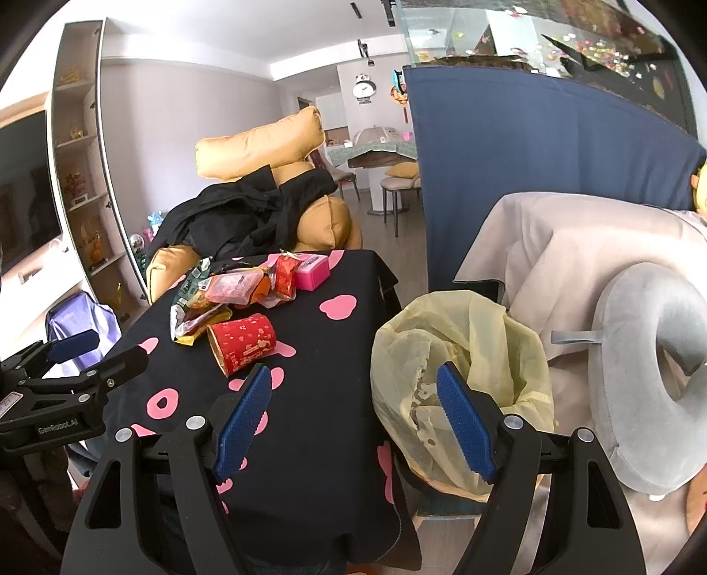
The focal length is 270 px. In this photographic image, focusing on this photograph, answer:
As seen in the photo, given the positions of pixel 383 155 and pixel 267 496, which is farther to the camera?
pixel 383 155

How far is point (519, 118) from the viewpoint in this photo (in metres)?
0.376

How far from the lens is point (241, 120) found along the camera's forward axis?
9.696ft

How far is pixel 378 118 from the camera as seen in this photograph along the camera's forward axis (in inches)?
145.62

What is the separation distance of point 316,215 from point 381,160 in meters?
2.054

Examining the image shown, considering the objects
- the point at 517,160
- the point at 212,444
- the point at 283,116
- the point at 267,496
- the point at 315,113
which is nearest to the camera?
the point at 212,444

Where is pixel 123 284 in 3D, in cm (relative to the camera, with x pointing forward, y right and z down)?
(160.0, -183.2, -10.6)

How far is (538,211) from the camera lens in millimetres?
314

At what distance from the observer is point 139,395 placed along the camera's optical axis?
1.002 ft

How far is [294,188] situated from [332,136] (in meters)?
5.419

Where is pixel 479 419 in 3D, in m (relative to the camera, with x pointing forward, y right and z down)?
(0.075, 0.040, 0.039)

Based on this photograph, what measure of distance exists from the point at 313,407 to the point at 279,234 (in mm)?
640

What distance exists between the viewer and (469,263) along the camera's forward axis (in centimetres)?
54.9

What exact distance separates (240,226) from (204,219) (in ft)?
0.415

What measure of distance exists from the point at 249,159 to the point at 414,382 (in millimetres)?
1216

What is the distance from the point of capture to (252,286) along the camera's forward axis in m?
0.420

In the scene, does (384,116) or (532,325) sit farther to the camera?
(384,116)

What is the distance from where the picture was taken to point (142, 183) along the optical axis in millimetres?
1715

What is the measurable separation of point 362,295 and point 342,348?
0.145 meters

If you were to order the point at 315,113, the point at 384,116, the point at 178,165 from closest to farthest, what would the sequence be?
1. the point at 315,113
2. the point at 178,165
3. the point at 384,116

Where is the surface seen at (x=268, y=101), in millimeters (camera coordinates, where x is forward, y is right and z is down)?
(3506, -1412, -3247)

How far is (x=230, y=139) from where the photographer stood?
1.066m

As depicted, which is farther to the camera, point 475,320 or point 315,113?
point 315,113
